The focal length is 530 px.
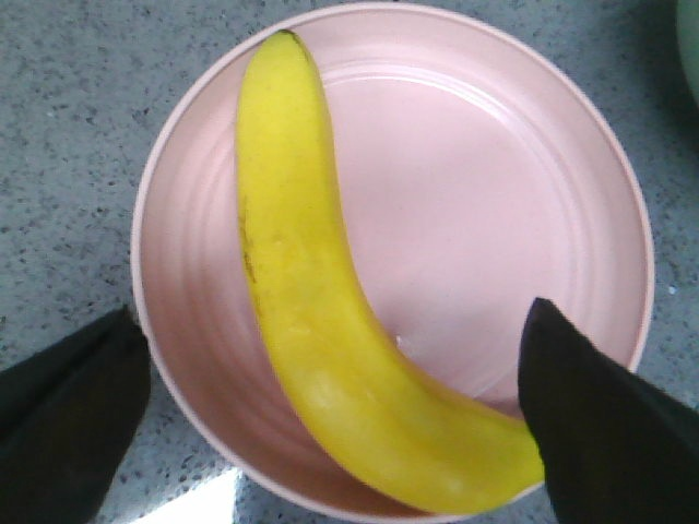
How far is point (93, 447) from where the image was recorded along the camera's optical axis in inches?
3.09

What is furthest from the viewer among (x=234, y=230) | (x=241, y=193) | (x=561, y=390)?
(x=234, y=230)

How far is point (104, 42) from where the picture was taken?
23.0 cm

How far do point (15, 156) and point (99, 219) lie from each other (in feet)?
0.139

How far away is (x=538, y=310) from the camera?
10.0 centimetres

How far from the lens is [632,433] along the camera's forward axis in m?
0.072

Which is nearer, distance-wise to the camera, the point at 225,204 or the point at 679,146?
the point at 225,204

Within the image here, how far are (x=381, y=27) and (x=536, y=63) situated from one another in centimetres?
6.6

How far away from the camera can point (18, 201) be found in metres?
0.210

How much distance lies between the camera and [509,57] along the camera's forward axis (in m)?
0.224

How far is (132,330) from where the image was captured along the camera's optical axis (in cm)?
9.1

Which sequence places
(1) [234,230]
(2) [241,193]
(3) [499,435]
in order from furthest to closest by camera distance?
1. (1) [234,230]
2. (2) [241,193]
3. (3) [499,435]

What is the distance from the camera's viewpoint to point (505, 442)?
0.158 meters

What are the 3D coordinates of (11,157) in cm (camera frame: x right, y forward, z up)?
(-13.4, 21.4, 3.2)

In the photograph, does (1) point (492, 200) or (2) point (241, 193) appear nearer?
(2) point (241, 193)

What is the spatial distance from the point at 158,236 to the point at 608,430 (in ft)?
0.529

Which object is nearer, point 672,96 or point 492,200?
point 492,200

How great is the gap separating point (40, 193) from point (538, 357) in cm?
19.7

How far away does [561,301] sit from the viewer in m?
0.219

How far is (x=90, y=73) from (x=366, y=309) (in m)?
0.156

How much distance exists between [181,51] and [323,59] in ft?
0.204

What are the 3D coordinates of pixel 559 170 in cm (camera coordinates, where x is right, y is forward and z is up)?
(8.9, 22.8, 2.8)

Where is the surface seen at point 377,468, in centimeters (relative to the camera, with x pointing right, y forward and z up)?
(0.8, 15.5, -6.6)
